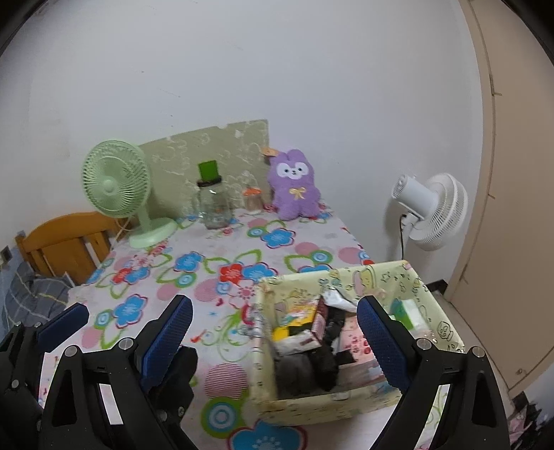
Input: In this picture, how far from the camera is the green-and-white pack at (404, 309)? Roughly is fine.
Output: 204 mm
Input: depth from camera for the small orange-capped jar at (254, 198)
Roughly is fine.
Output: 648 mm
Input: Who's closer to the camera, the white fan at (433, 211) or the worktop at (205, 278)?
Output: The worktop
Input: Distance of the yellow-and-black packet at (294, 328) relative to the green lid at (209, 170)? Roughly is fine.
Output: 473 mm
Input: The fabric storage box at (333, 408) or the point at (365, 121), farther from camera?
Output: The point at (365, 121)
